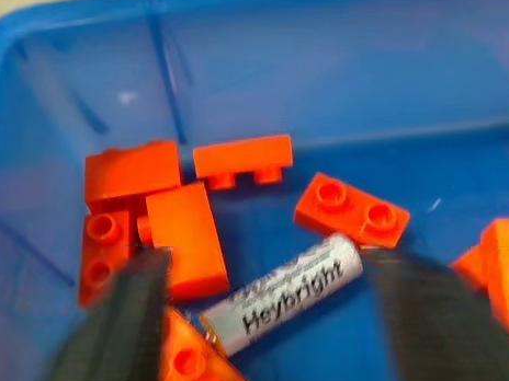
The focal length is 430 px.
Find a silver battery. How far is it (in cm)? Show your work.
Pixel: (258, 308)
Opposite edges: (209, 338), (355, 247)
Size in the image = √((355 - 209)² + (338 - 247)²) = 172 px
Actual size ≈ 5.2 cm
Depth = focal length × actual size / size in the image = 430 × 5.2 / 172 = 13.0 cm
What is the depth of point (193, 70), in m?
0.13
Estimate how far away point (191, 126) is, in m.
0.15
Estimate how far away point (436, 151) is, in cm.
15.7
